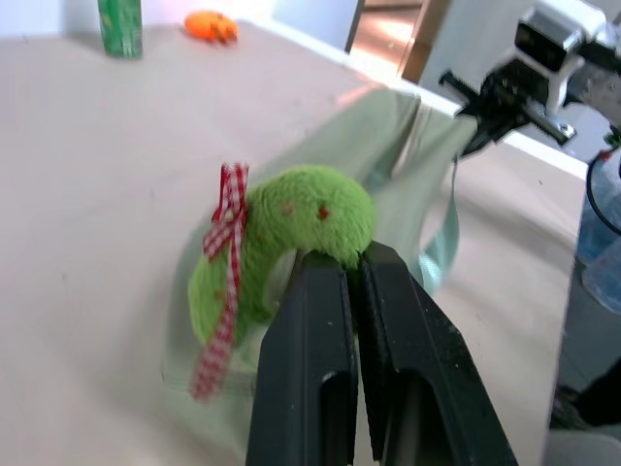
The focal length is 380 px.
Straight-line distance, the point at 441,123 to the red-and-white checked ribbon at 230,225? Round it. Roughly 0.17 m
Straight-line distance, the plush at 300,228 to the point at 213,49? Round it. Roughly 0.70 m
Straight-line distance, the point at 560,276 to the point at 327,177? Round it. Roughly 0.40 m
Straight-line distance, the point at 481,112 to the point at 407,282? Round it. Roughly 0.28 m
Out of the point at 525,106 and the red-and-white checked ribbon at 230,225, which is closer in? The red-and-white checked ribbon at 230,225
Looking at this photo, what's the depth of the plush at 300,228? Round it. Roughly 0.09 m
